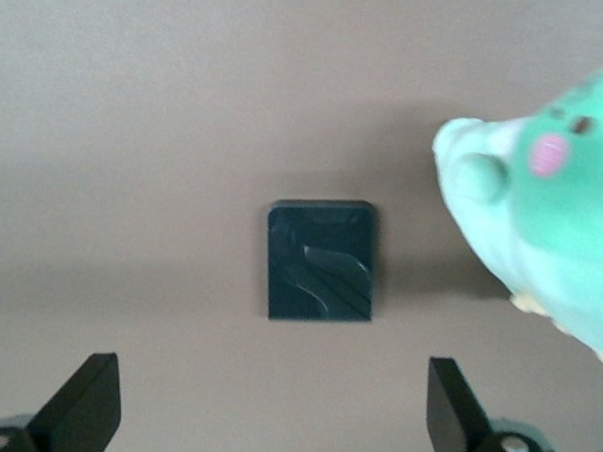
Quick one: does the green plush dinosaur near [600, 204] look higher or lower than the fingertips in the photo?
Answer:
higher
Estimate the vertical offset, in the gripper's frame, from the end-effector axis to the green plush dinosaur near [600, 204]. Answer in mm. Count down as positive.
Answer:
-47
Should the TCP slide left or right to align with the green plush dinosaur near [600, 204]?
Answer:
right
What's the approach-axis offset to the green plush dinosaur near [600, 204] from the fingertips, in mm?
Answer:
32
